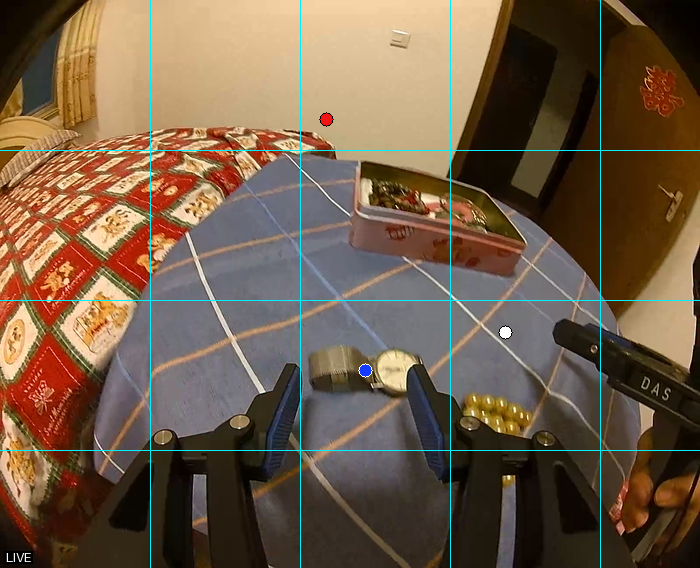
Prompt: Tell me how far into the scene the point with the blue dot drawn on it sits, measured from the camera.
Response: 15.3 centimetres

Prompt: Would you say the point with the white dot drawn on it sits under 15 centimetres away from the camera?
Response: no

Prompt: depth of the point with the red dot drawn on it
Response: 120.4 centimetres

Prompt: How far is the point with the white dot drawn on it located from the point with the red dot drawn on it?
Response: 143.7 centimetres

